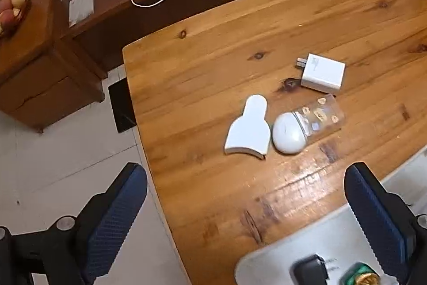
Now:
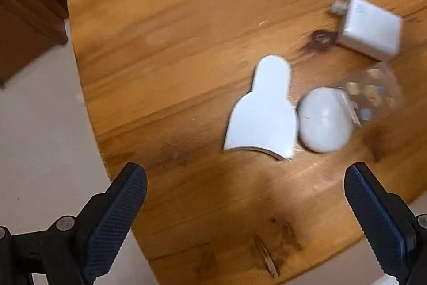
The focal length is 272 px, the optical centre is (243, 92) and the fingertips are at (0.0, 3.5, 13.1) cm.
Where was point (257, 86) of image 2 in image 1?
[245, 113]
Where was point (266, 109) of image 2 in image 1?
[250, 126]
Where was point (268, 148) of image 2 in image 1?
[251, 148]
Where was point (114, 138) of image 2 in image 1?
[156, 147]
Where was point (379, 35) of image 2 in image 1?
[327, 77]
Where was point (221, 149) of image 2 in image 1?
[223, 152]
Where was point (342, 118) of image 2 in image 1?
[300, 131]
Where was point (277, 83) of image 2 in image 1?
[259, 111]
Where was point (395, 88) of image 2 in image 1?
[339, 110]
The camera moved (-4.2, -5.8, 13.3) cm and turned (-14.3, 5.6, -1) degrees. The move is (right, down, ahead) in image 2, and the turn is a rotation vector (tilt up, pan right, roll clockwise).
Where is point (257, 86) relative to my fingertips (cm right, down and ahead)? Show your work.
Match in image 1: (245, 113)
Lens distortion: small
With the camera's turn undone = (245, 113) rotated by (14.3, -5.6, 1) degrees = (218, 44)
Shift in y = 44 - 86 = -42 px
Pixels from centre = 44 - 92 = -48 px
Depth = (focal length × move down - pixels from centre × move ahead) / shift = (272 × (-5.8) - (-48) × 13.3) / (-42) = (-1577.6 - (-638.4)) / (-42) = -939.2 / (-42) = 22.4 cm
Right of the camera = (x - centre x) × depth / focal length = (257 - 243) × 22.4 / 272 = 1.2 cm
Down from the camera = (y - centre y) × depth / focal length = (86 - 92) × 22.4 / 272 = -0.5 cm
From the fingertips = (right, down, depth) - fingertips = (1.2, -0.5, 22.4) - (0.0, 3.5, 13.1) = (1.2, -4.0, 9.3) cm
Between the fingers? no
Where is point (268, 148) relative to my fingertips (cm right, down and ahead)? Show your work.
Match in image 1: (251, 148)
Lens distortion: small
With the camera's turn undone = (251, 148) rotated by (14.3, -5.6, 1) degrees = (224, 79)
Shift in y = 79 - 148 = -69 px
Pixels from centre = 79 - 92 = -13 px
Depth = (focal length × move down - pixels from centre × move ahead) / shift = (272 × (-5.8) - (-13) × 13.3) / (-69) = (-1577.6 - (-172.9)) / (-69) = -1404.7 / (-69) = 20.4 cm
Right of the camera = (x - centre x) × depth / focal length = (268 - 243) × 20.4 / 272 = 1.9 cm
Down from the camera = (y - centre y) × depth / focal length = (148 - 92) × 20.4 / 272 = 4.2 cm
From the fingertips = (right, down, depth) - fingertips = (1.9, 4.2, 20.4) - (0.0, 3.5, 13.1) = (1.9, 0.7, 7.3) cm
Between the fingers? no
